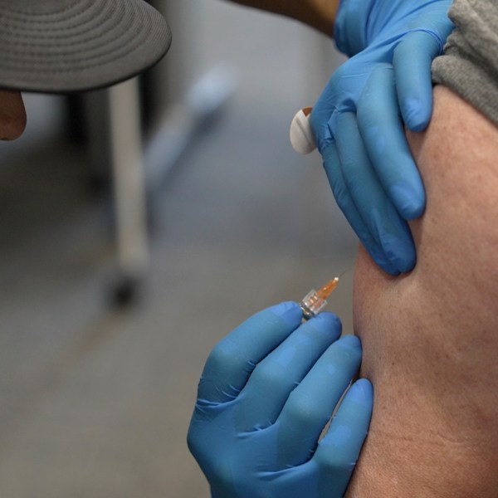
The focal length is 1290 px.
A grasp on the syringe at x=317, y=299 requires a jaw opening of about 0.010 m.
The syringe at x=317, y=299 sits 0.640 m from the camera.
